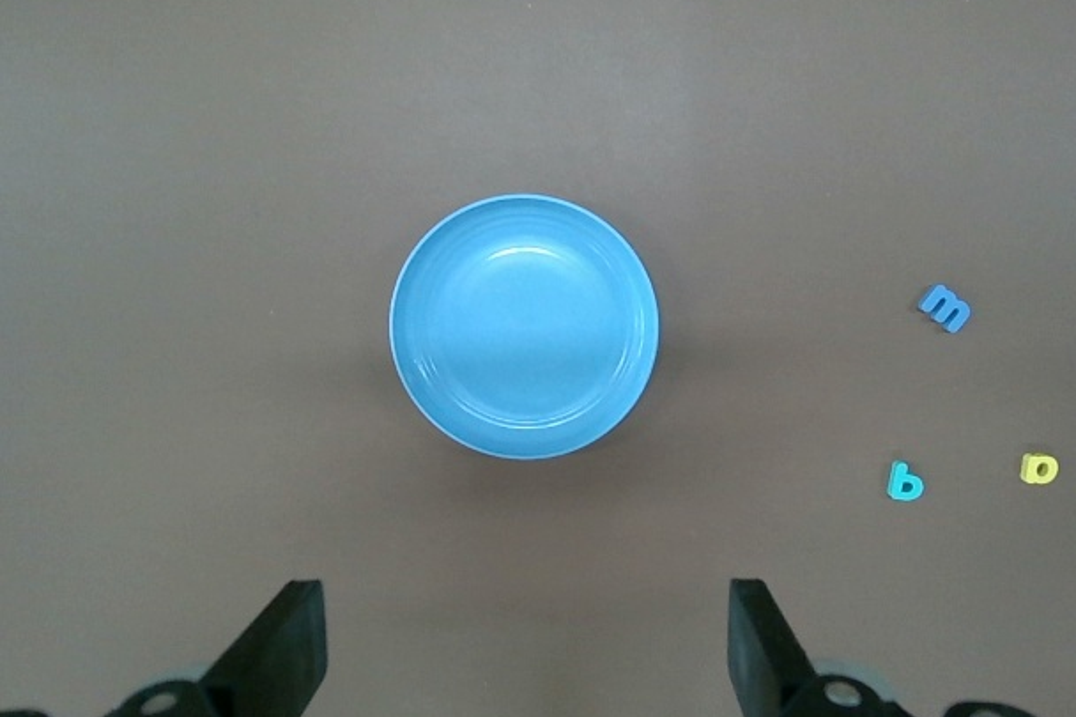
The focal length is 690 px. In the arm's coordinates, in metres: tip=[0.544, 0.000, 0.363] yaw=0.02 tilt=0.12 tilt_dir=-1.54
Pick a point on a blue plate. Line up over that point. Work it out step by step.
Blue plate: at (526, 330)
Going straight down, the gripper lands at: (557, 318)
Gap right in the picture ≈ -0.024 m
Gap up in the picture ≈ -0.009 m
Picture right, in the arm's axes = (cos(yaw), sin(yaw)) = (cos(0.02), sin(0.02)) = (1.000, 0.020)
Picture up, in the arm's axes = (-sin(yaw), cos(yaw)) = (-0.020, 1.000)
Move = gap right · picture right + gap up · picture up = -0.024 · (1.000, 0.020) + (-0.009) · (-0.020, 1.000) = (-0.024, -0.009) m
Goal = tip + move = (0.544, 0.000) + (-0.024, -0.009) = (0.520, -0.009) m
Distance to move = √((-0.024)² + (-0.009)²) = 0.026 m
Lined up before the move (within 0.02 m)? 0.026 ≥ 0.02, so no
